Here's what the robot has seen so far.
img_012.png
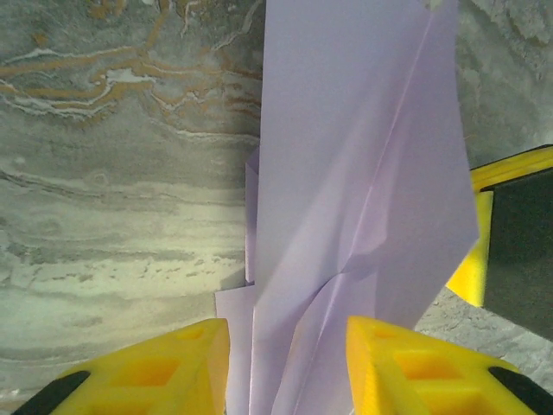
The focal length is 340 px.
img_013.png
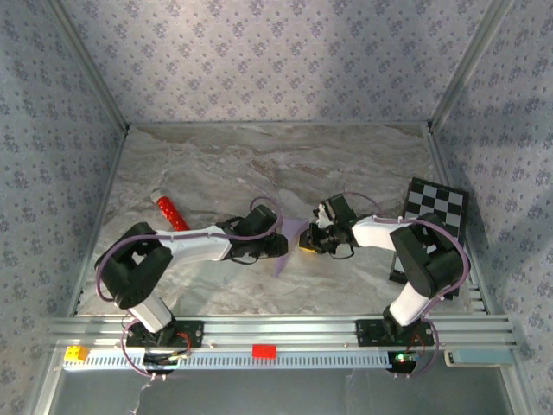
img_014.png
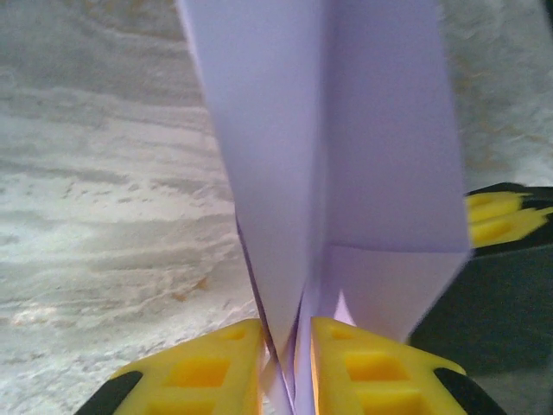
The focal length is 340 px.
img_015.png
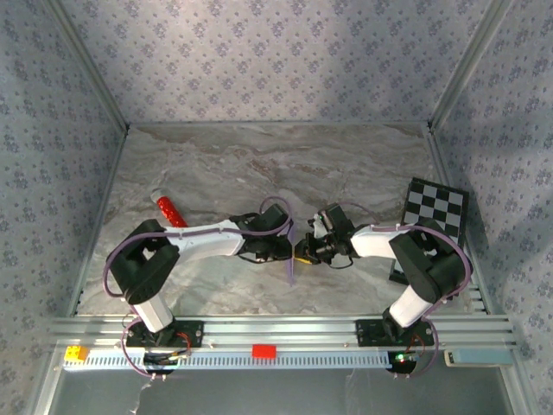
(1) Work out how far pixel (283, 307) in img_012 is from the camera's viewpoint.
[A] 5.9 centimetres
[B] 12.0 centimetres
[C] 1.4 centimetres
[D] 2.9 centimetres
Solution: B
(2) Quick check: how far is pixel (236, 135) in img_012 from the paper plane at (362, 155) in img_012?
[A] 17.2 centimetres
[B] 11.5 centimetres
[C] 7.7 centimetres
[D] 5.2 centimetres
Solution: D
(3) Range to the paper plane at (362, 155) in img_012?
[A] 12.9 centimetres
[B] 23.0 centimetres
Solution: A
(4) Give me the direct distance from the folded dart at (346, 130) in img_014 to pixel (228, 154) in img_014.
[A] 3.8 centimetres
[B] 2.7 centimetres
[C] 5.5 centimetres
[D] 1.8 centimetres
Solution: A
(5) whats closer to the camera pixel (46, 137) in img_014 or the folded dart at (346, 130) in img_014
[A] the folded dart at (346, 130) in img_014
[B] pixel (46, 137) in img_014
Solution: B
